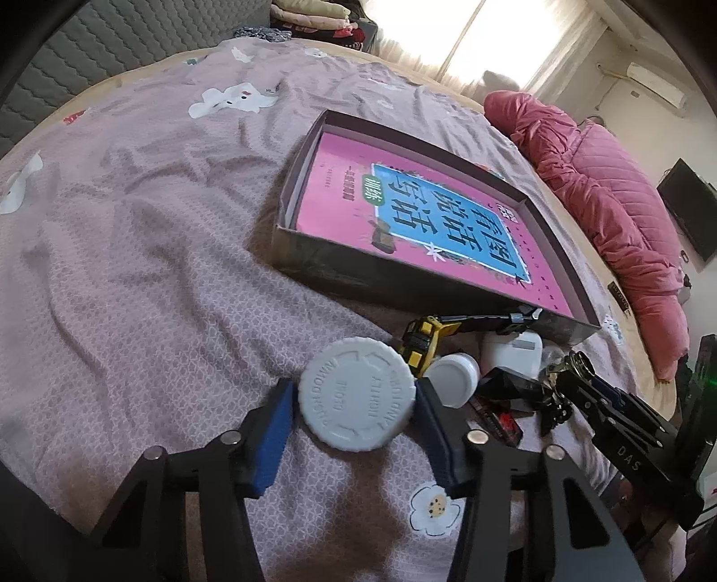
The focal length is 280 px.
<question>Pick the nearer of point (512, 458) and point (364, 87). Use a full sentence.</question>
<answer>Between point (364, 87) and point (512, 458), the nearer to the camera turns out to be point (512, 458).</answer>
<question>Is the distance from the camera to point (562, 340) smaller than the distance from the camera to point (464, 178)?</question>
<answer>yes</answer>
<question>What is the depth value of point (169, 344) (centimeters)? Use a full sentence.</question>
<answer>In this image, the depth of point (169, 344) is roughly 10.7 centimeters.</answer>
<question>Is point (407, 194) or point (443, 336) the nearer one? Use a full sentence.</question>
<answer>In the depth comparison of point (407, 194) and point (443, 336), the closer one is point (443, 336).</answer>
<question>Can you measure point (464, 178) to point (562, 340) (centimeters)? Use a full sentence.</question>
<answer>Measured point to point, point (464, 178) and point (562, 340) are 22.9 centimeters apart.</answer>
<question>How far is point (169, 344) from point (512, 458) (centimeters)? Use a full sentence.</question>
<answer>A straight line from point (169, 344) to point (512, 458) would be 14.4 centimeters long.</answer>
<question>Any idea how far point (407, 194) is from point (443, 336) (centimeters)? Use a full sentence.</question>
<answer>Going straight from point (407, 194) to point (443, 336) covers 14.5 centimeters.</answer>
